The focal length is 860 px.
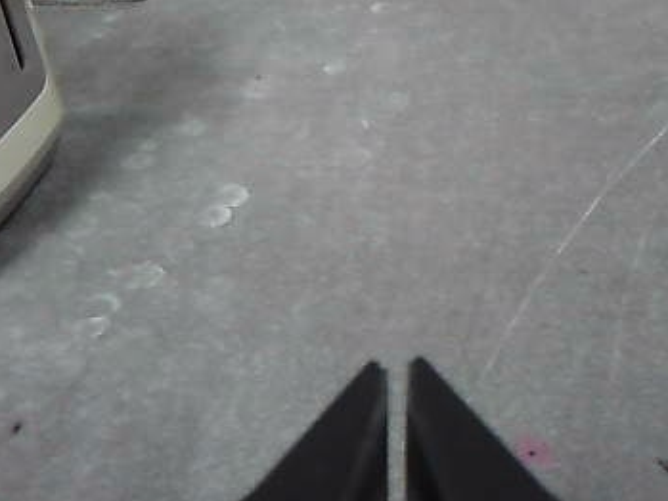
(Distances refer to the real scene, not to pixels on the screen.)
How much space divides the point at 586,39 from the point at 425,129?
13.3 centimetres

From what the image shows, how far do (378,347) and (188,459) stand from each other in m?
0.07

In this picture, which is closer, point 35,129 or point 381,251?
point 381,251

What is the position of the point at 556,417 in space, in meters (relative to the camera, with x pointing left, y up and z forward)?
(-0.069, -0.052, 0.268)

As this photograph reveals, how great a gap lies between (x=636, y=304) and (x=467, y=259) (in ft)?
0.21

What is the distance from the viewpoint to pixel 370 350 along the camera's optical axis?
0.30 meters

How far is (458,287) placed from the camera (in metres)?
0.32

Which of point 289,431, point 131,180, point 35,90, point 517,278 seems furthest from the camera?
point 131,180

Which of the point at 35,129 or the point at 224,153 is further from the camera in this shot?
the point at 224,153

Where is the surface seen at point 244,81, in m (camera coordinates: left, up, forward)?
(0.049, 0.092, 0.465)

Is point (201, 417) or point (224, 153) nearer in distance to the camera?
point (201, 417)

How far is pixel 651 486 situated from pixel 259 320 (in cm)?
14.2

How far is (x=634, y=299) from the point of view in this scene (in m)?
0.31

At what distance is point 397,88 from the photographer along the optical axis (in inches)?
17.55

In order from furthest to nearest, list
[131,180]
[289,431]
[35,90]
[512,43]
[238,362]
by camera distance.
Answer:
[512,43], [131,180], [35,90], [238,362], [289,431]

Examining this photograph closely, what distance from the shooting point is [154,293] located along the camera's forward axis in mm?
332

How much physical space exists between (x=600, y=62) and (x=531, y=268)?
182mm

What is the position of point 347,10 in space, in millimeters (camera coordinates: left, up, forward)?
(-8, 151, 533)

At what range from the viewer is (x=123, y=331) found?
317 millimetres

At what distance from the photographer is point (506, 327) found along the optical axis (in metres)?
0.30

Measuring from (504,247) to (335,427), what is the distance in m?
0.24

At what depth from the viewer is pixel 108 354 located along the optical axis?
308 mm

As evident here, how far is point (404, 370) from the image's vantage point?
290mm
